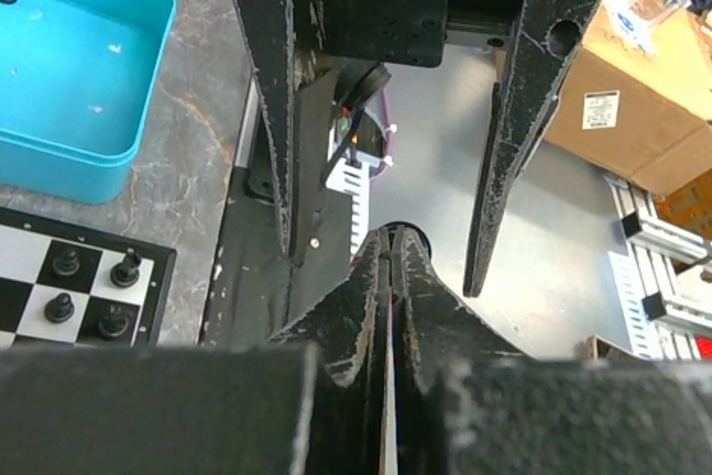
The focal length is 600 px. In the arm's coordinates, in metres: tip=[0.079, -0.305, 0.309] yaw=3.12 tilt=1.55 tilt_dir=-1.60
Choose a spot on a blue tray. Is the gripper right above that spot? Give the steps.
Blue tray: at (28, 93)
Where the gripper would land: (147, 472)
Offset right in the image ~ -0.148 m
Offset up in the image ~ 0.237 m
Image right, in the arm's axes = (cos(yaw), sin(yaw)) = (cos(3.12), sin(3.12)) = (-1.000, 0.022)
Image up, in the arm's axes = (-sin(yaw), cos(yaw)) = (-0.022, -1.000)
Move = offset right * image right + offset up * image up = -0.148 * (-1.000, 0.022) + 0.237 * (-0.022, -1.000) = (0.143, -0.240) m
New position = tip + move = (0.079, -0.305) + (0.143, -0.240) = (0.222, -0.545) m
Distance to move = sqrt(0.143**2 + (-0.240)**2) = 0.279 m
Lined up (within 0.02 m)? 0.279 >= 0.02, so no
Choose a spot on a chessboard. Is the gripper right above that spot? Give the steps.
Chessboard: at (0, 278)
Where the gripper would land: (147, 472)
Offset right in the image ~ -0.111 m
Offset up in the image ~ 0.090 m
Image right, in the arm's axes = (cos(yaw), sin(yaw)) = (cos(3.12), sin(3.12)) = (-1.000, 0.022)
Image up, in the arm's axes = (-sin(yaw), cos(yaw)) = (-0.022, -1.000)
Move = offset right * image right + offset up * image up = -0.111 * (-1.000, 0.022) + 0.090 * (-0.022, -1.000) = (0.109, -0.092) m
New position = tip + move = (0.079, -0.305) + (0.109, -0.092) = (0.188, -0.397) m
Distance to move = sqrt(0.109**2 + (-0.092)**2) = 0.143 m
Lined up (within 0.02 m)? 0.143 >= 0.02, so no
